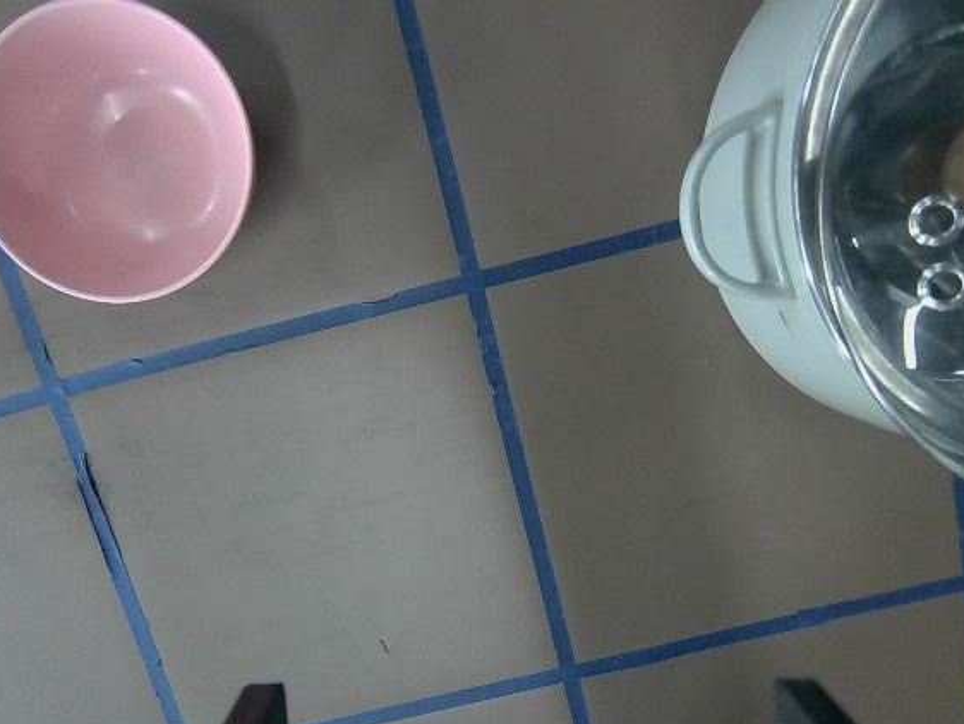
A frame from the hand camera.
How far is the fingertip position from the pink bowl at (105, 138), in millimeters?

365 mm

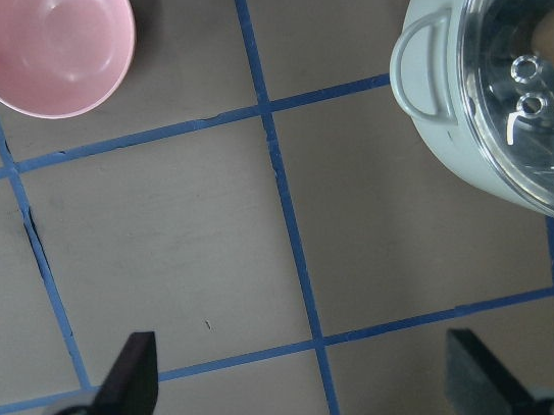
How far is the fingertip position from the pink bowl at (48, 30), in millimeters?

354 mm

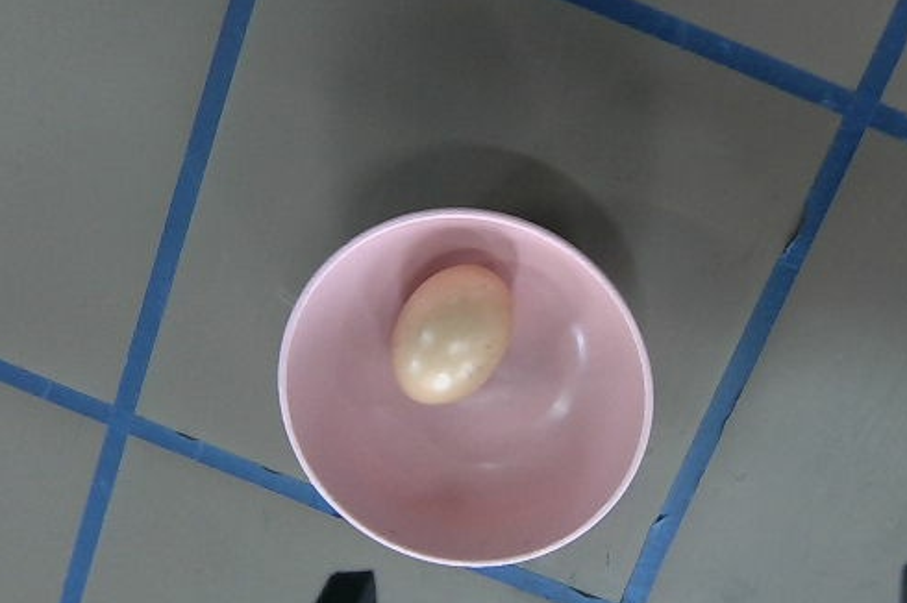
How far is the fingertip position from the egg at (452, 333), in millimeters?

175 mm

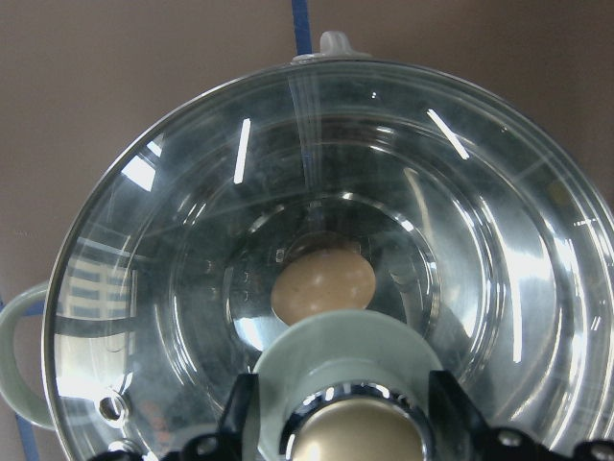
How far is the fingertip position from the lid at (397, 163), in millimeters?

126 mm

